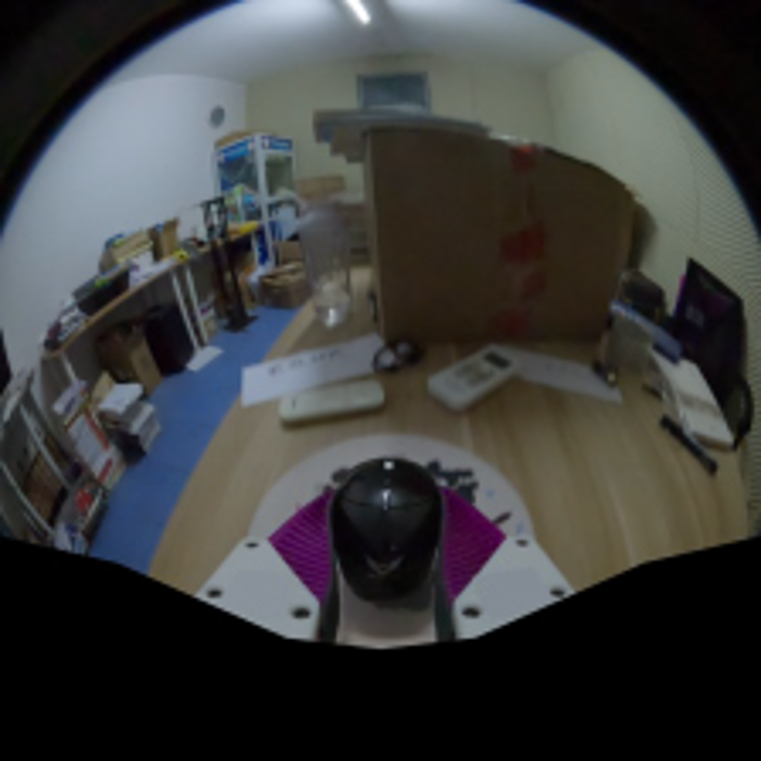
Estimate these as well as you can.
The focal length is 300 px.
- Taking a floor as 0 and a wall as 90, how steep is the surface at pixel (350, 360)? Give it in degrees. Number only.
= 1
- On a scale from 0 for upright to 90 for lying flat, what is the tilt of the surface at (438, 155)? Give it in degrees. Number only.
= 2
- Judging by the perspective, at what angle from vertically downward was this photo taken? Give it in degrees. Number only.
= 54
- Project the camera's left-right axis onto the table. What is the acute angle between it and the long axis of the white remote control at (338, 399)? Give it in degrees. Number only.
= 11
